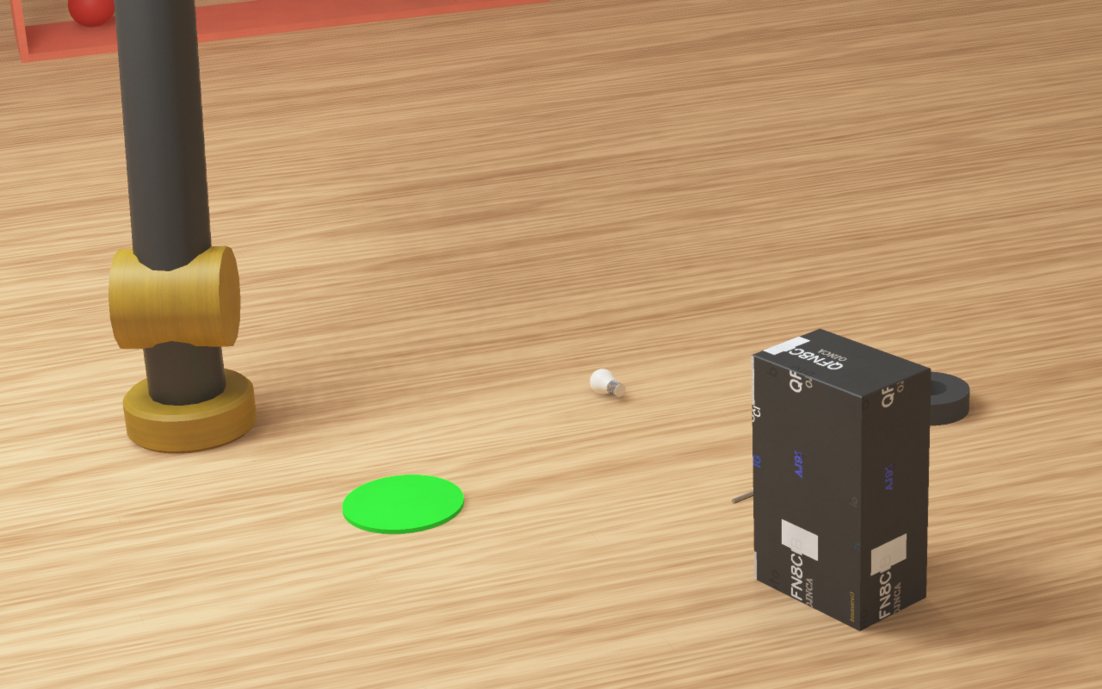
From the look of it, the bulb @ (606, 383) is 1.78 meters from the camera.
Looking through the camera, the coaster @ (403, 504) is about 1.61 meters away.
Looking through the camera, the box @ (841, 476) is about 1.37 meters away.
